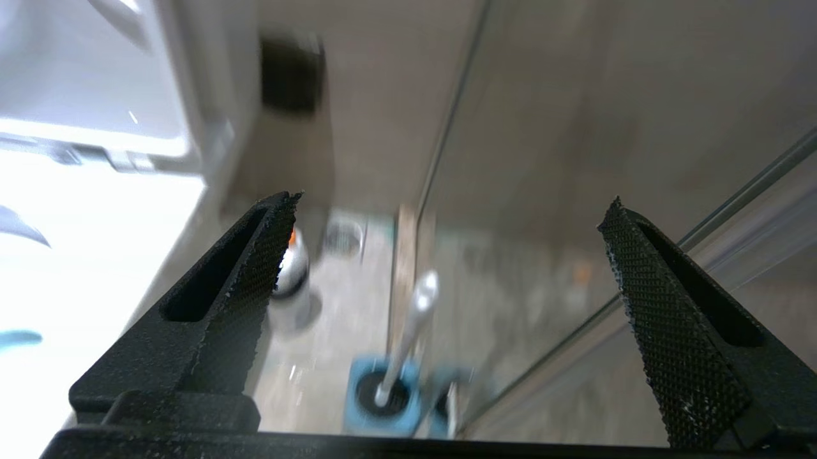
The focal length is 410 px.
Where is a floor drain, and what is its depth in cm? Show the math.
Pixel: (344, 233)
Opposite edges: (325, 236), (361, 241)
Size in the image = √((361 − 325)² + (241 − 236)²) = 36 px
Physical size ≈ 8.2 cm
Distance from the camera = focal length × physical size ÷ size in the image = 410 × 8.2 ÷ 36 = 93.4 cm
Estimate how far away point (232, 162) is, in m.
0.510
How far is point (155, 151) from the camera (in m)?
0.408
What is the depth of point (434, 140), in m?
0.791
